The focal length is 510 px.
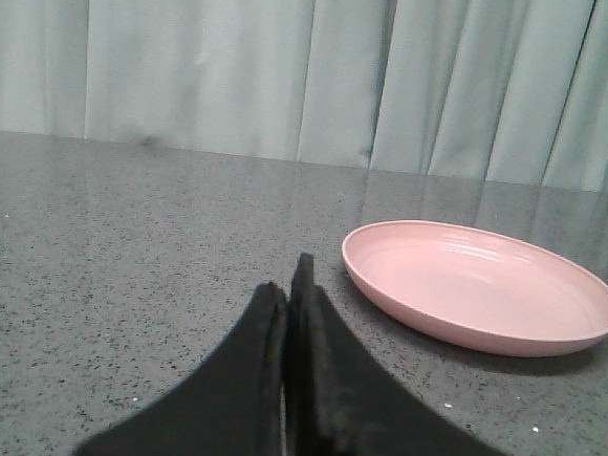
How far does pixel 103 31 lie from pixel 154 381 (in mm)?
599

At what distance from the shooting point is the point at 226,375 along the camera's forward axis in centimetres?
7.8

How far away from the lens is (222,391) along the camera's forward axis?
0.241ft

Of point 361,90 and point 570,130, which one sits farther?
point 570,130

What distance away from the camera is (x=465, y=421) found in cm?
26.7

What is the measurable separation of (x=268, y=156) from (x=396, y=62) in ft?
0.77

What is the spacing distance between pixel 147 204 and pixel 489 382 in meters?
0.36

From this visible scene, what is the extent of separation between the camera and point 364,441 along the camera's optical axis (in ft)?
0.20

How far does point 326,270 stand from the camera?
0.42 meters

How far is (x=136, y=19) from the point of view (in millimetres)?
704

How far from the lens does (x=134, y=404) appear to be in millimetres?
249

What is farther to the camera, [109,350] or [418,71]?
[418,71]

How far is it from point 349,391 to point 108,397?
0.21 meters

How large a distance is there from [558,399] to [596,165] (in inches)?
26.09

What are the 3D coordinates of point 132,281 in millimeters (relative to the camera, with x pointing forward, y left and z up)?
(364, 121, -38)

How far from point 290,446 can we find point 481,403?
218 millimetres

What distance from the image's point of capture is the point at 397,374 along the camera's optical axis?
0.30 meters

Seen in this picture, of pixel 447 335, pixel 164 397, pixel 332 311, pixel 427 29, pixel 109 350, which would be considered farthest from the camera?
pixel 427 29

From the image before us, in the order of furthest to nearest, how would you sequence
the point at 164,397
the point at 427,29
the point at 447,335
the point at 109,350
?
the point at 427,29
the point at 447,335
the point at 109,350
the point at 164,397

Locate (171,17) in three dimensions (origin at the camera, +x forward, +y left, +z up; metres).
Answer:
(0.708, 0.186, 0.295)

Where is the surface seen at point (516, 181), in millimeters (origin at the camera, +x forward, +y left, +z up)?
(832, -340, 74)

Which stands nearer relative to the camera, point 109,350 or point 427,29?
point 109,350

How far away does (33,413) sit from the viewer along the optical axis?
23.6 cm
